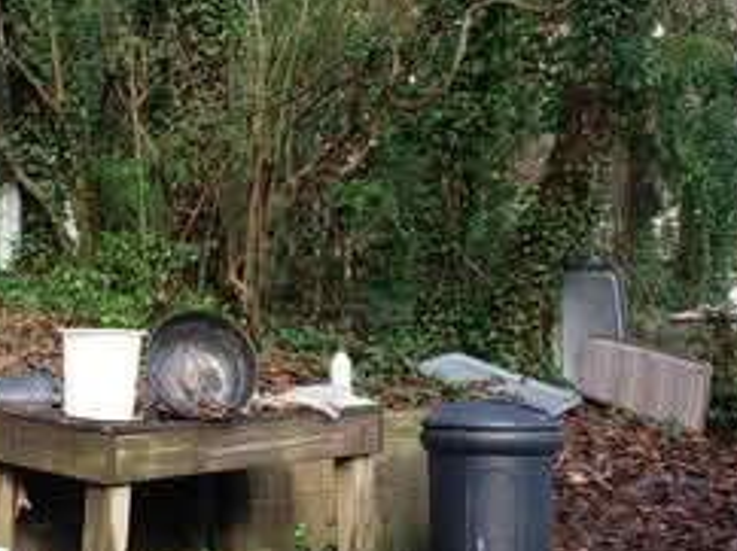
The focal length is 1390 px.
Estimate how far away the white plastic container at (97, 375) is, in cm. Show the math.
Opposite edges: (103, 327), (103, 423)
True size ≈ 32.5 cm
Apparent size = 423 - 327 = 96 px
Depth = focal length * true size / apparent size = 1390 * 32.5 / 96 = 470.6 cm
